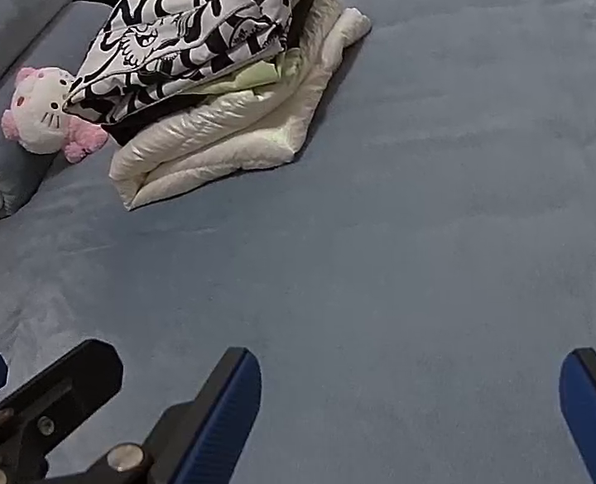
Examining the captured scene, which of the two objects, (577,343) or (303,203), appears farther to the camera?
(303,203)

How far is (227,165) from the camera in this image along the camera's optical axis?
548 millimetres

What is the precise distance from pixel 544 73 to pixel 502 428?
34.0 centimetres

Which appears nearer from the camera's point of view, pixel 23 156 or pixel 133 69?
pixel 133 69

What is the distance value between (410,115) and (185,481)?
44.8cm

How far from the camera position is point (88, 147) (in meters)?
0.854

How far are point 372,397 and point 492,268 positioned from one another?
0.393 ft

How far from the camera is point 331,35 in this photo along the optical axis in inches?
22.94

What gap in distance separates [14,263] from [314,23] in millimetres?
594

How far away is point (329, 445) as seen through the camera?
0.306 meters

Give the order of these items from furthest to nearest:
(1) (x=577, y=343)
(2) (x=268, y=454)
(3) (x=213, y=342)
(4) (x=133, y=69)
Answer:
(4) (x=133, y=69) → (3) (x=213, y=342) → (2) (x=268, y=454) → (1) (x=577, y=343)

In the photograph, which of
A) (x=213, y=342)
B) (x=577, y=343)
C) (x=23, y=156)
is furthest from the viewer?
(x=23, y=156)

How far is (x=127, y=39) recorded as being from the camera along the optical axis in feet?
1.841

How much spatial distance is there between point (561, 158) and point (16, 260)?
78.2 centimetres

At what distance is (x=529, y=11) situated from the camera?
503 mm

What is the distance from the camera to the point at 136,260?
1.821 ft

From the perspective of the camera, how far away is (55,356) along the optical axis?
0.524 meters

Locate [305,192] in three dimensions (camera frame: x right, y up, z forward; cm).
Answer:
(0.6, 4.7, 48.1)

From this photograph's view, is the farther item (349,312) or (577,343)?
(349,312)

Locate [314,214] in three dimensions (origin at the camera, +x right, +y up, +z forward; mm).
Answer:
(15, 24, 453)

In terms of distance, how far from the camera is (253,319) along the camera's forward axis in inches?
16.01

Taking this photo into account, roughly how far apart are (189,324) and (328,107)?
28.4 cm

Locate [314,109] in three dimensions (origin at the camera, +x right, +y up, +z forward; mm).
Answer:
(17, 151, 570)
